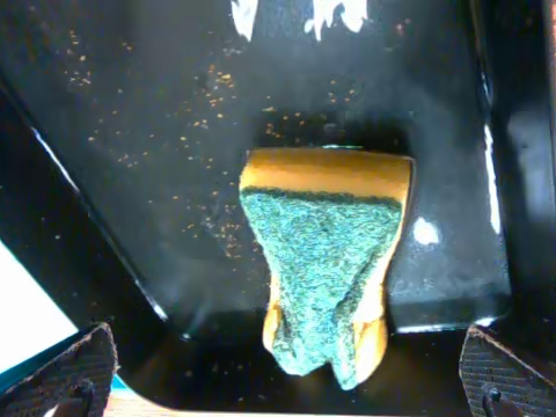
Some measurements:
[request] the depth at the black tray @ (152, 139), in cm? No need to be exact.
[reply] The depth is 15 cm.
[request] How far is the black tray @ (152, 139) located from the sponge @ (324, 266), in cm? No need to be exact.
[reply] It's about 9 cm.
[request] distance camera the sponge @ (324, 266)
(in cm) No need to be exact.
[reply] It's about 13 cm away.
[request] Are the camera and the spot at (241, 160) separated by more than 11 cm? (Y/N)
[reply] Y
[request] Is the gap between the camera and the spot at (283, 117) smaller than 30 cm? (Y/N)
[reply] Y
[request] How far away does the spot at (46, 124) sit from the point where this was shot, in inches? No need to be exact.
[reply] Close to 6 in.
